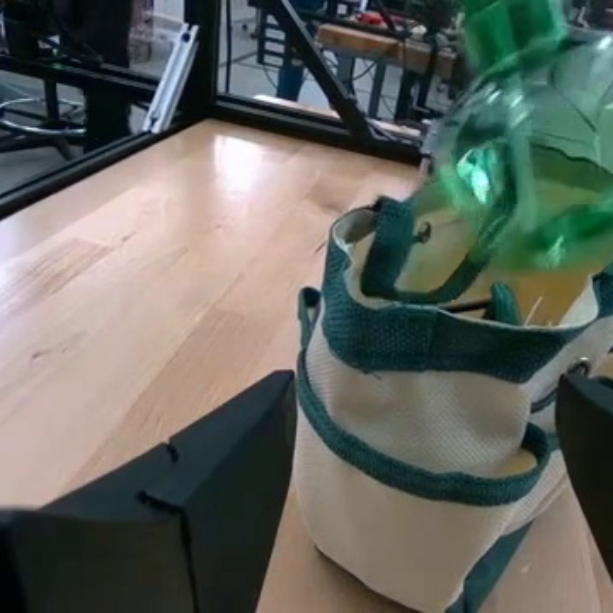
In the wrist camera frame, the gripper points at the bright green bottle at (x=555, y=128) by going up.
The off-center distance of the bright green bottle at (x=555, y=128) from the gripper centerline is 29 mm to the right.
